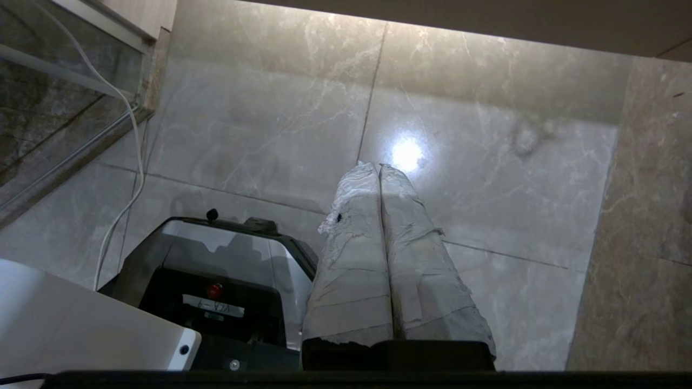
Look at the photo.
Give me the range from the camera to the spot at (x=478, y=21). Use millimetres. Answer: 602 mm.
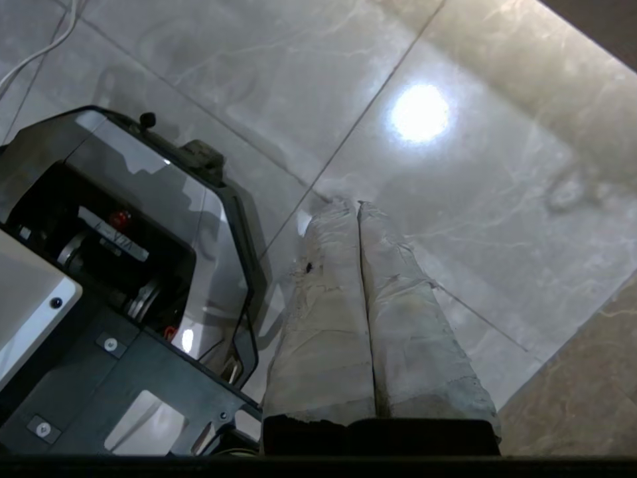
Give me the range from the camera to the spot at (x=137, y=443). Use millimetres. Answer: 397 mm.
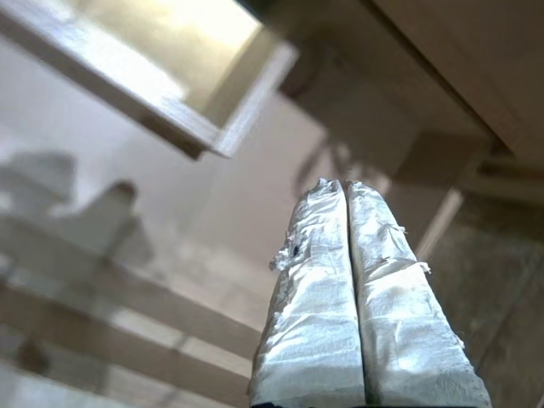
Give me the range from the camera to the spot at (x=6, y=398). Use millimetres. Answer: 752 mm.
